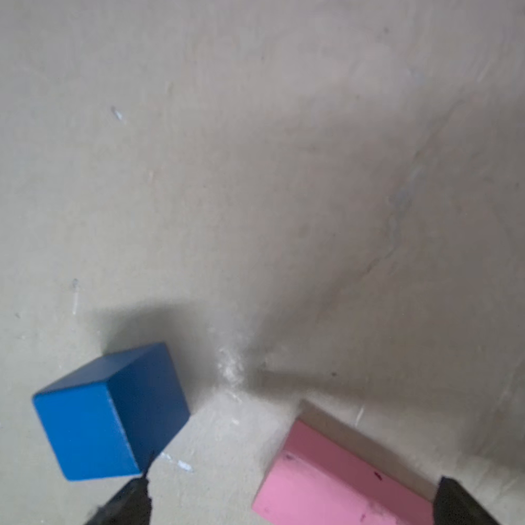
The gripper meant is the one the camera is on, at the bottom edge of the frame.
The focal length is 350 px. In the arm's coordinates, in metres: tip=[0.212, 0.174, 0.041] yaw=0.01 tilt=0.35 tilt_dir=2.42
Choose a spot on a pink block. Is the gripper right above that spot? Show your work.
Pink block: at (335, 502)
Spot straight below the gripper: (300, 469)
Error right in the image ~ 0.010 m
Error up in the image ~ -0.009 m
Image right, in the arm's axes = (cos(yaw), sin(yaw)) = (cos(0.01), sin(0.01)) = (1.000, 0.010)
Image up, in the arm's axes = (-sin(yaw), cos(yaw)) = (-0.010, 1.000)
Move = error right * image right + error up * image up = 0.010 * (1.000, 0.010) + (-0.009) * (-0.010, 1.000) = (0.010, -0.009) m
Goal = tip + move = (0.212, 0.174) + (0.010, -0.009) = (0.222, 0.165) m
Distance to move = sqrt(0.010**2 + (-0.009)**2) = 0.013 m
Lined up (within 0.02 m)? 0.013 < 0.02, so yes
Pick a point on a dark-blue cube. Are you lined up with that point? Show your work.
Dark-blue cube: at (111, 410)
Spot straight below the gripper: (300, 469)
Error right in the image ~ -0.052 m
Error up in the image ~ 0.020 m
Image right, in the arm's axes = (cos(yaw), sin(yaw)) = (cos(0.01), sin(0.01)) = (1.000, 0.010)
Image up, in the arm's axes = (-sin(yaw), cos(yaw)) = (-0.010, 1.000)
Move = error right * image right + error up * image up = -0.052 * (1.000, 0.010) + 0.020 * (-0.010, 1.000) = (-0.052, 0.019) m
Goal = tip + move = (0.212, 0.174) + (-0.052, 0.019) = (0.160, 0.193) m
Distance to move = sqrt((-0.052)**2 + 0.019**2) = 0.055 m
Lined up (within 0.02 m)? 0.055 >= 0.02, so no
